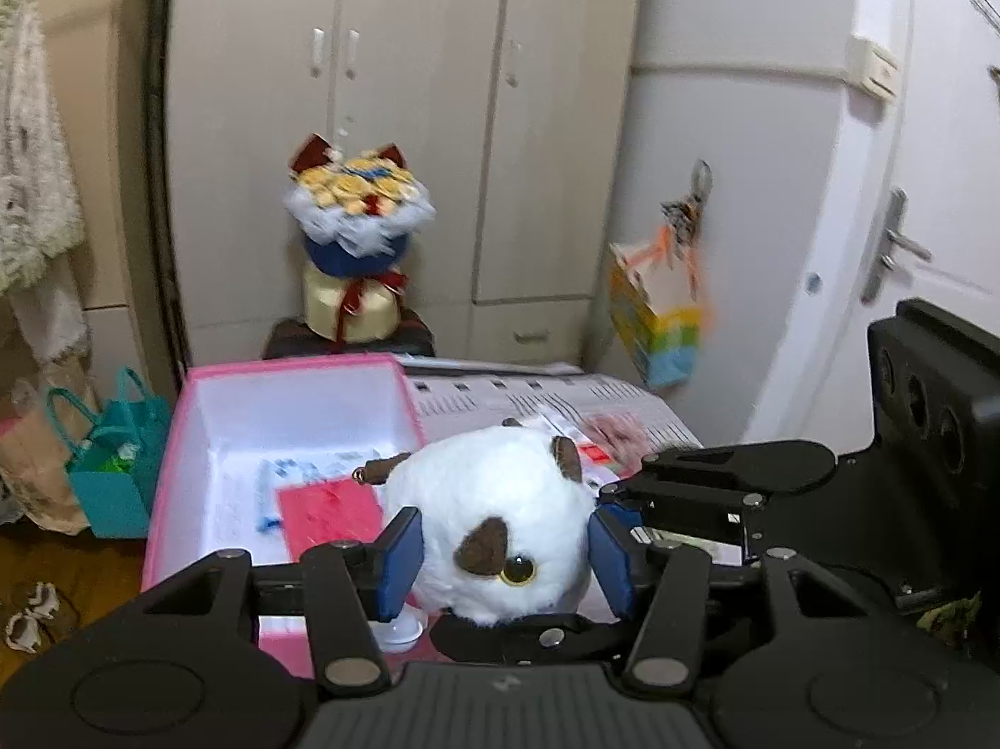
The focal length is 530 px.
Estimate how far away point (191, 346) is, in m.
1.084
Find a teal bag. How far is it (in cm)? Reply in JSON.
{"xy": [112, 492], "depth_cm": 83.9}
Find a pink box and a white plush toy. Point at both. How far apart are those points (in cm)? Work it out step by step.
Pink box: pixel (319, 409), depth ~ 50.6 cm
White plush toy: pixel (503, 502), depth ~ 14.7 cm
Gap across the image ~ 18.5 cm
Depth gap = 50.6 - 14.7 = 35.9 cm
Total distance = sqrt(gap across the image**2 + depth gap**2) = sqrt(18.5**2 + 35.9**2) = 40.4 cm
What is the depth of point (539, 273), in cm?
134.4
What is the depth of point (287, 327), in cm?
106.1
